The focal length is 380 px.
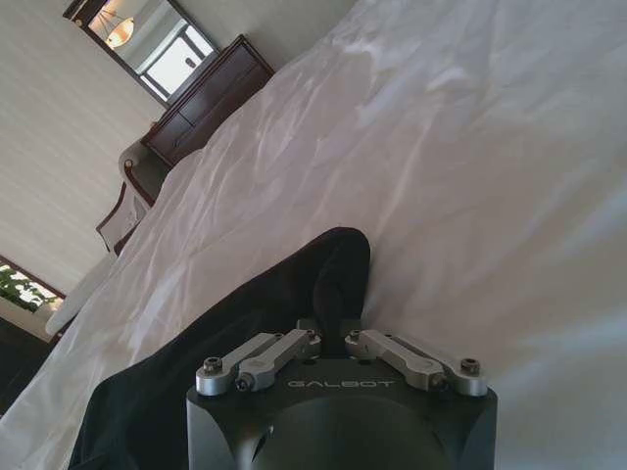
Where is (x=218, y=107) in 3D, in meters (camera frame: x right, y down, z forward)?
(-0.703, -1.027, 2.985)

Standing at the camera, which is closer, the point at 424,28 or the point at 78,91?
the point at 424,28

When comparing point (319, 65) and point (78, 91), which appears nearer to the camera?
point (319, 65)

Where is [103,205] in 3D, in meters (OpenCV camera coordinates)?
(-2.003, -0.328, 3.717)

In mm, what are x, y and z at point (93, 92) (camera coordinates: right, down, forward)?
(-1849, -1256, 3264)

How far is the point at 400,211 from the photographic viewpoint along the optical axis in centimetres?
29.6

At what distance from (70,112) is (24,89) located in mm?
365

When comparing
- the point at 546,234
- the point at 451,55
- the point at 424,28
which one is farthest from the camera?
the point at 424,28

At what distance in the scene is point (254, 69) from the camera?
288.4 cm

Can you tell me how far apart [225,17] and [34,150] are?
2.076 meters

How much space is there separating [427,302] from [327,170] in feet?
0.812

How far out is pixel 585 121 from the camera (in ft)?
0.744

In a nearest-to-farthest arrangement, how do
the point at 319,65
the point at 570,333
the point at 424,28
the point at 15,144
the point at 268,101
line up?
1. the point at 570,333
2. the point at 424,28
3. the point at 319,65
4. the point at 268,101
5. the point at 15,144

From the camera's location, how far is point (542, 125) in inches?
9.89

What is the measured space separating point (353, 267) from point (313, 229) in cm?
11.3

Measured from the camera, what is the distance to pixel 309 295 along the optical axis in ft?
0.851

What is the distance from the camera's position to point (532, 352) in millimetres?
167

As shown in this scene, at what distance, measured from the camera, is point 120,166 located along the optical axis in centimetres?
286.6

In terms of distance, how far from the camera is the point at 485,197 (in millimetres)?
245

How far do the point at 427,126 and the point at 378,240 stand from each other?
0.439ft

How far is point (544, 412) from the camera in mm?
153

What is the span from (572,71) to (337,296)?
0.223m

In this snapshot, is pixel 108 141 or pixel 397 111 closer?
pixel 397 111
